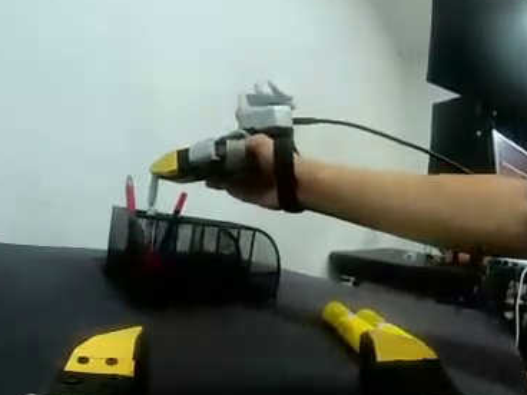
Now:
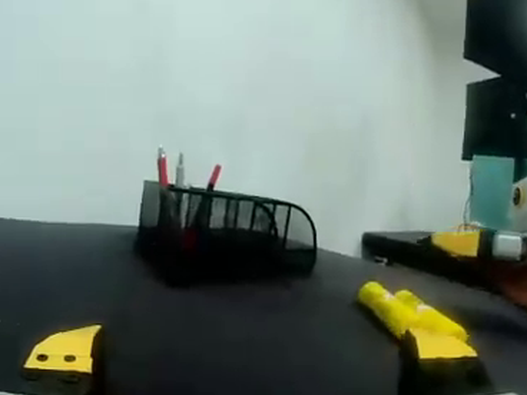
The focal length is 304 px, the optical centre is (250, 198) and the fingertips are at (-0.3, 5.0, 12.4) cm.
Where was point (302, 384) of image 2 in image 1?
[277, 394]
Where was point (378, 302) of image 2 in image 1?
[341, 321]
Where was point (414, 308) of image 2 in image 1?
[375, 325]
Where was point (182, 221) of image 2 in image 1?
[150, 245]
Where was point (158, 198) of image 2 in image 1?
[126, 223]
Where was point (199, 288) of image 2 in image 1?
[167, 308]
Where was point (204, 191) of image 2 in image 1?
[170, 217]
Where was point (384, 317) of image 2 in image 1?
[347, 335]
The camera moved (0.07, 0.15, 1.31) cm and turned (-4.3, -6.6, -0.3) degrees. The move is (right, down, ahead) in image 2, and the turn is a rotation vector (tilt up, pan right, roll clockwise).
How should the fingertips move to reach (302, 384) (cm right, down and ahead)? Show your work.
In image 1: (277, 394)
Lens distortion: too large to triangulate
Depth ≈ 16.2 cm
Right of the camera ≈ 3.2 cm
Down from the camera ≈ 11.6 cm
Offset = (right, down, depth) − fingertips = (3.2, 11.6, 16.2) − (-0.3, 5.0, 12.4) = (3.5, 6.6, 3.8) cm
Between the fingers? no
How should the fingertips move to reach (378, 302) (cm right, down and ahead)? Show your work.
In image 1: (341, 321)
Lens distortion: too large to triangulate
Depth ≈ 28.3 cm
Right of the camera ≈ 13.3 cm
Down from the camera ≈ 10.8 cm
Offset = (right, down, depth) − fingertips = (13.3, 10.8, 28.3) − (-0.3, 5.0, 12.4) = (13.6, 5.8, 15.9) cm
Between the fingers? no
